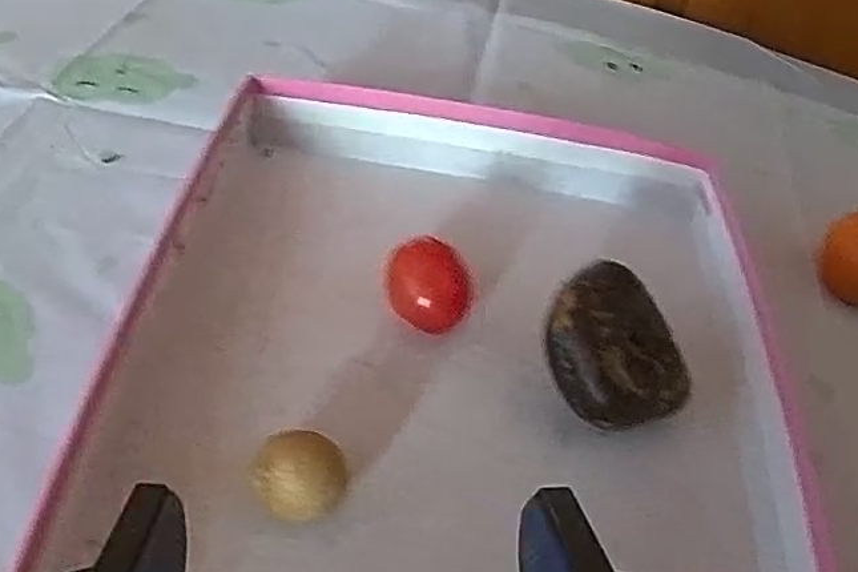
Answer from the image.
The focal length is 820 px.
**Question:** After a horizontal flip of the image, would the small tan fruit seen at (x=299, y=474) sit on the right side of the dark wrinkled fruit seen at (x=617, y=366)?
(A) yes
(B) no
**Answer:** (A) yes

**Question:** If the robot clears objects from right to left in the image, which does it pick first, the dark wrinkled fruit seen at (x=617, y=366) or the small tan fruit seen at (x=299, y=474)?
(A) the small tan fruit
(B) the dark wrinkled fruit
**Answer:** (B) the dark wrinkled fruit

